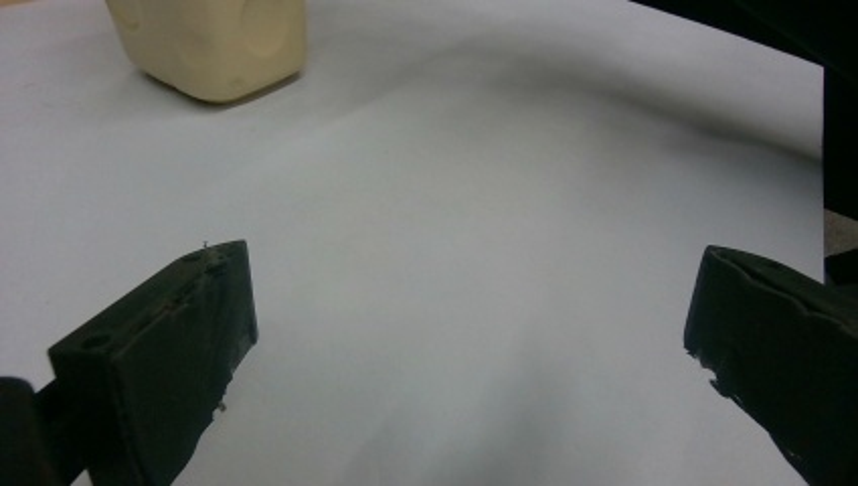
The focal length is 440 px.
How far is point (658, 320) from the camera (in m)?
0.181
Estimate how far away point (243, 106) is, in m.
0.247
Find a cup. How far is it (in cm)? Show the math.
Pixel: (217, 47)
Edge pixels: (126, 51), (306, 51)
Apparent size = 306 - 126 = 180 px
Real size ≈ 9.7 cm
Distance from the camera = focal length * real size / apparent size = 440 * 9.7 / 180 = 23.7 cm
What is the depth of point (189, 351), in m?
0.067
